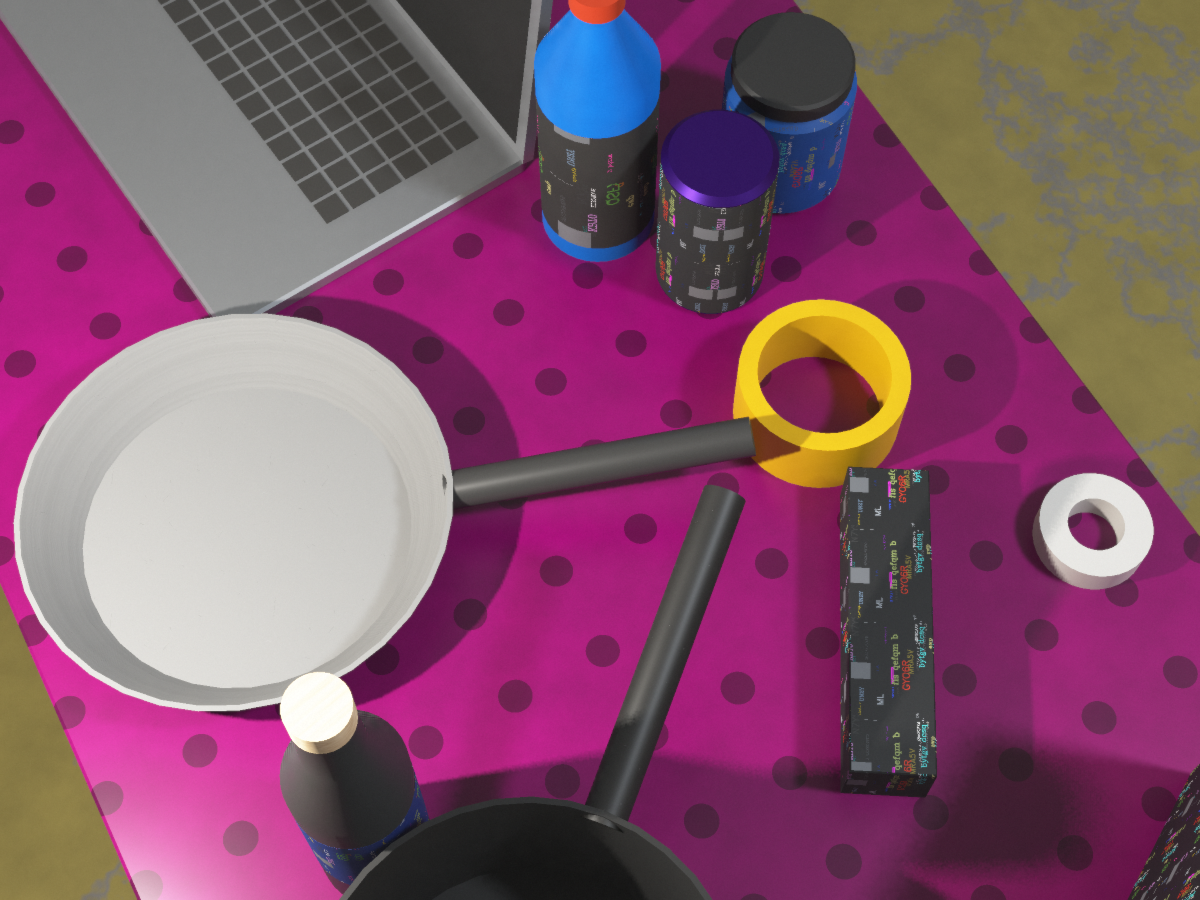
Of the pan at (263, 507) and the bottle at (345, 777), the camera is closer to the bottle.
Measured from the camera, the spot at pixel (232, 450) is 1067 mm away.
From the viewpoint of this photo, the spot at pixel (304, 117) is 1162 mm away.
